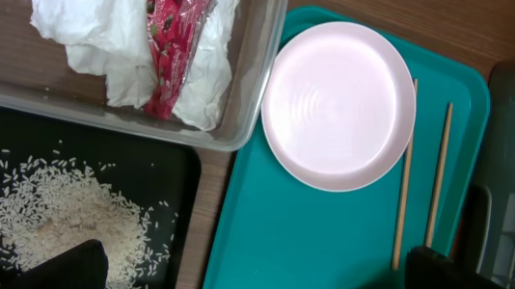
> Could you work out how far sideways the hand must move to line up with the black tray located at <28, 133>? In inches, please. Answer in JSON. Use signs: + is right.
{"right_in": -8.5}
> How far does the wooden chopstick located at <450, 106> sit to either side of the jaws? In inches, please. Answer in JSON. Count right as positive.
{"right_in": 9.8}
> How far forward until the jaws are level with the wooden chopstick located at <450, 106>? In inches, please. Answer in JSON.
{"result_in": 12.3}
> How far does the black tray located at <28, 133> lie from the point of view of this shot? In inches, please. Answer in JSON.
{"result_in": 11.6}
